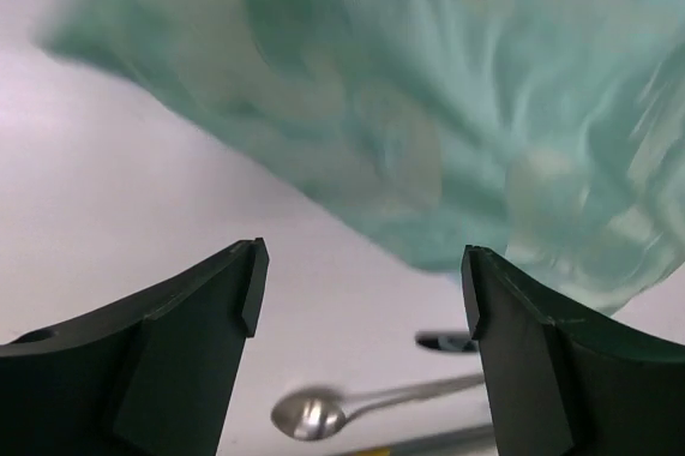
The side-to-side move that centers the gripper on the spoon near 312,413 is 0.041 meters left.
Relative to the camera, the spoon near 312,413 sits at a depth of 0.324 meters.
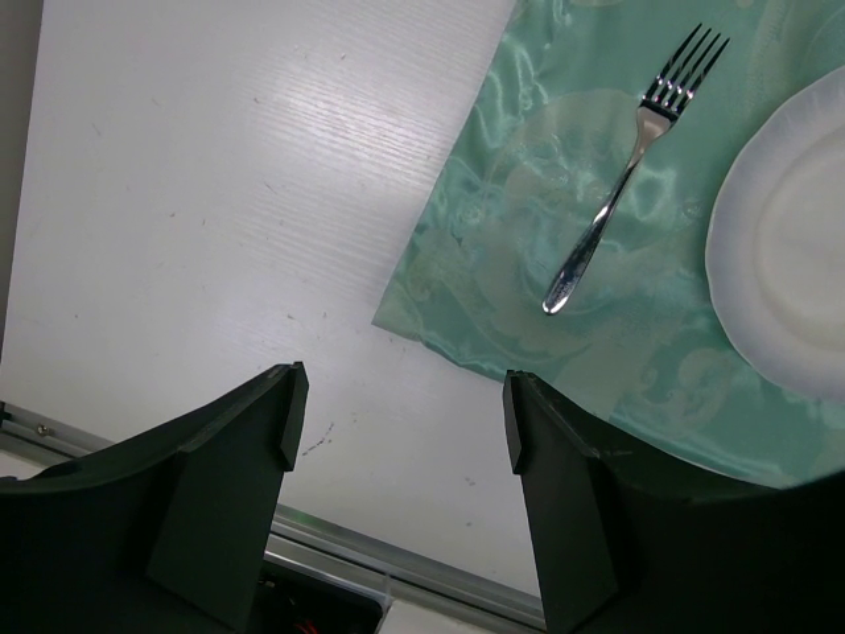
The side-to-side move that centers the gripper on the round white plate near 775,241 is 0.233 meters right.
Relative to the camera, the fork sits at a depth of 0.316 meters.
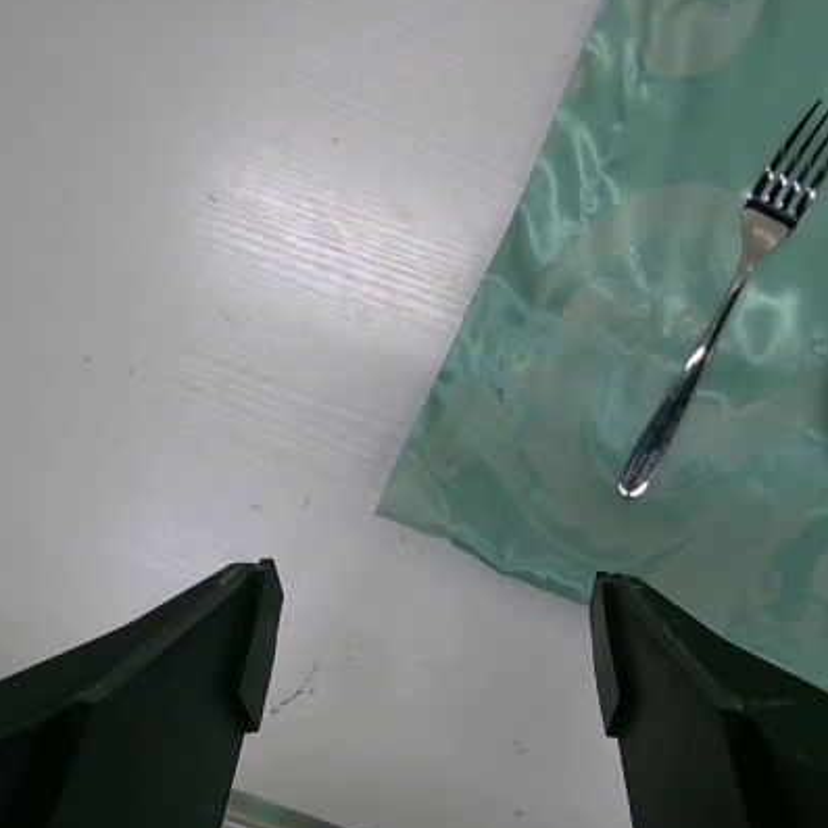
The side-to-side move that centers the gripper on the teal patterned cloth placemat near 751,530 is 0.146 meters right.
Relative to the camera, the teal patterned cloth placemat sits at a depth of 0.402 meters.
